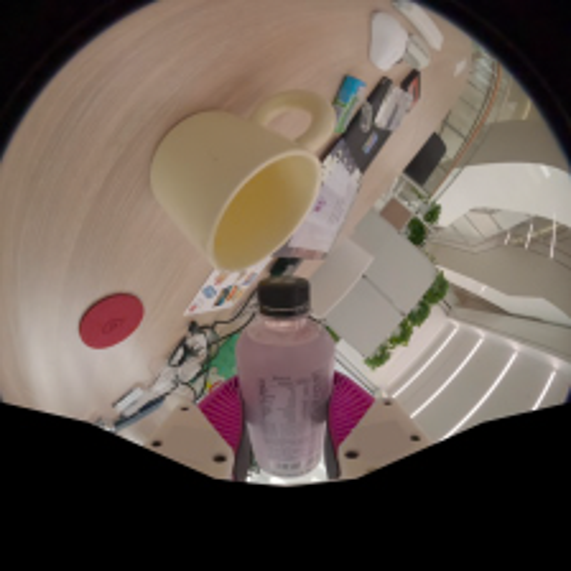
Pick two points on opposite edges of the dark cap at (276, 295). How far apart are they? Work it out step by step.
Physical size ≈ 2.3 cm
Edges: (258, 295), (309, 295)
Size in pixels = 309 - 258 = 51 px
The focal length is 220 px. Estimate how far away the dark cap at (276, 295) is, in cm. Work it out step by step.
Depth = focal length × physical size / size in pixels = 220 × 2.3 / 51 = 9.9 cm
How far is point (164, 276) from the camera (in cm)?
22.1
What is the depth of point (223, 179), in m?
0.09
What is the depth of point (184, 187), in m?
0.10
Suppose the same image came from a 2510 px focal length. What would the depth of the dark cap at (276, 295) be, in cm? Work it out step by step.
Depth = focal length × physical size / size in pixels = 2510 × 2.3 / 51 = 113.2 cm
